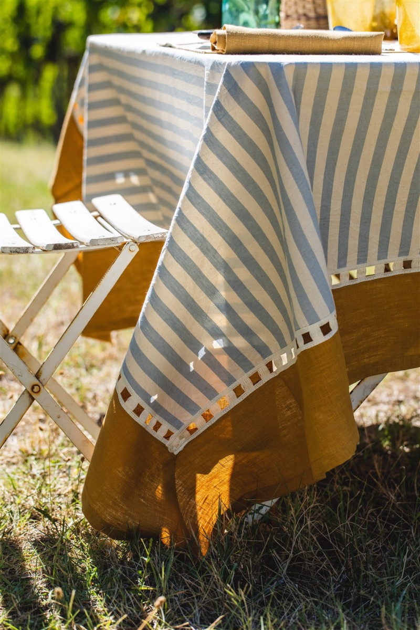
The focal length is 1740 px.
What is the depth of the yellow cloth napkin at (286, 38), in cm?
279.6
